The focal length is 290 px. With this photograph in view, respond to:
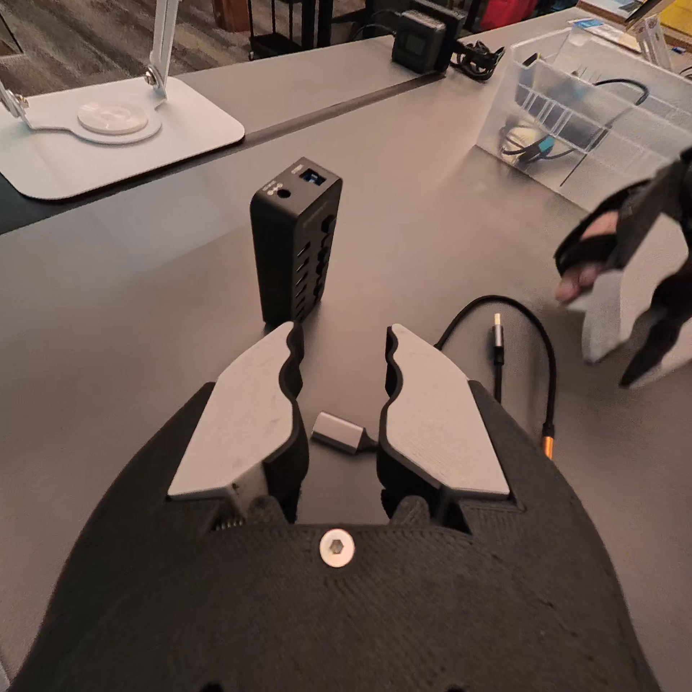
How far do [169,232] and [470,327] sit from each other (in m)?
0.28

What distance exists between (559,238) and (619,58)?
0.31m

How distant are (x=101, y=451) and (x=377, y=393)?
0.17 metres

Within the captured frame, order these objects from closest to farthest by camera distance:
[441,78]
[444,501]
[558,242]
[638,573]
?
[444,501]
[638,573]
[558,242]
[441,78]

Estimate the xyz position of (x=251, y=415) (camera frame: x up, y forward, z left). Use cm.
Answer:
(-1.9, 8.0, 2.6)

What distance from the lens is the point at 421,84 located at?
50.2cm

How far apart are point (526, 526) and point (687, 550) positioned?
25.5cm

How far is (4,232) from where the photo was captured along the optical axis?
0.23 meters

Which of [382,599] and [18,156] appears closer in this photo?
[382,599]

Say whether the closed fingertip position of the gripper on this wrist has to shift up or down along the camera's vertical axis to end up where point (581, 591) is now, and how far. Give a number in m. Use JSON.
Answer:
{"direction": "down", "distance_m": 0.050}

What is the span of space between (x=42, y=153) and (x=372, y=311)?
338 millimetres

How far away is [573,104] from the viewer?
327mm

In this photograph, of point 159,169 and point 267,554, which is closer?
point 267,554

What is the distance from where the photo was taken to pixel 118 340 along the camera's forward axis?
7.85 inches

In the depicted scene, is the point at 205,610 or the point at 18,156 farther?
the point at 18,156

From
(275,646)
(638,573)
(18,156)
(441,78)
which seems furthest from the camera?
(441,78)

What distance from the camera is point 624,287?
16.8 cm

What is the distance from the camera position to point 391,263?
0.28 m

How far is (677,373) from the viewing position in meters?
0.27

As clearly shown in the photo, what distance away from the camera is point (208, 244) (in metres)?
0.25

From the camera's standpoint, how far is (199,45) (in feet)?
6.58

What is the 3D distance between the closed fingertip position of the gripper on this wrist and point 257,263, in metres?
0.07

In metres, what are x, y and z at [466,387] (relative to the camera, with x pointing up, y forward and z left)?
(-0.013, 0.090, -0.037)

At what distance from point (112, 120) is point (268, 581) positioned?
1.412 feet

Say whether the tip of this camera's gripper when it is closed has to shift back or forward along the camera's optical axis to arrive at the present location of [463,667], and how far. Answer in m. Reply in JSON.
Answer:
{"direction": "back", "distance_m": 0.106}

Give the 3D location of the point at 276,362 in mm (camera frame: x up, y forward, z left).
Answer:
(-6, 100, 24)

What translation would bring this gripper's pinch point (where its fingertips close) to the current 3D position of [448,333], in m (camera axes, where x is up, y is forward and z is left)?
(0.001, 0.094, -0.084)
